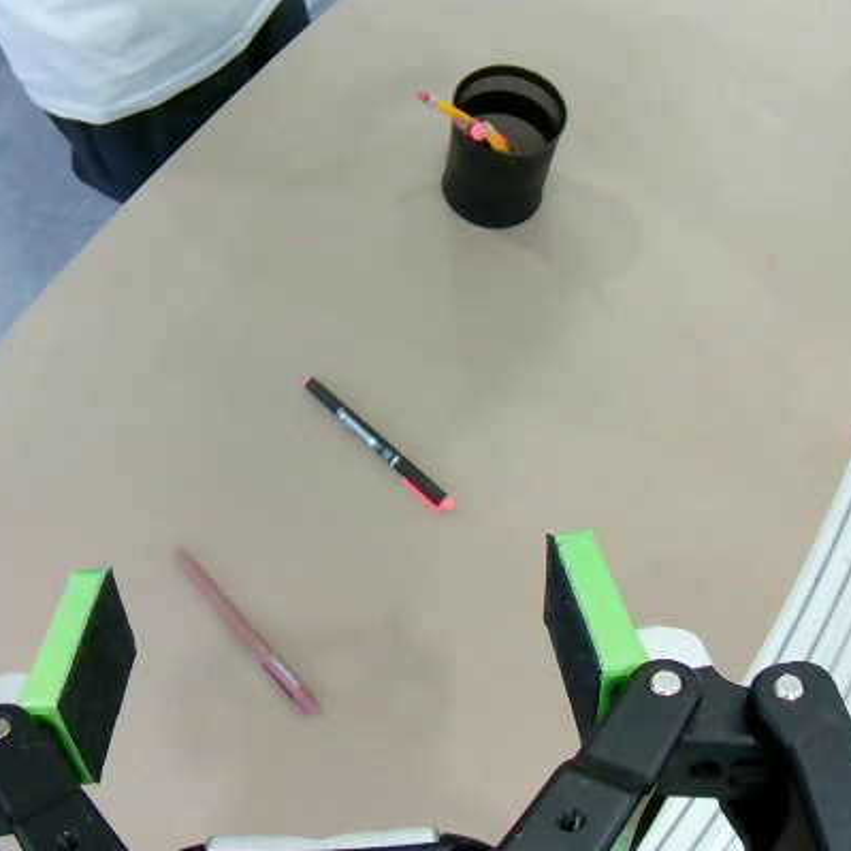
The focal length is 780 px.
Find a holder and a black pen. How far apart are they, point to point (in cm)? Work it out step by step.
Holder: at (498, 193), depth ≈ 55.3 cm
Black pen: at (378, 442), depth ≈ 53.0 cm
Difference across the image ≈ 20.1 cm
Depth difference = 55.3 − 53.0 = 2.3 cm
Straight-line distance = √(difference across the image² + depth difference²) = √(20.1² + 2.3²) = 20.2 cm
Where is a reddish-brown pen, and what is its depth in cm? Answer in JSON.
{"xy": [248, 632], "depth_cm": 49.0}
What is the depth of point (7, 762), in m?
0.10
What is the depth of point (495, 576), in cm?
49.9
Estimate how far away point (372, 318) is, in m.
0.57
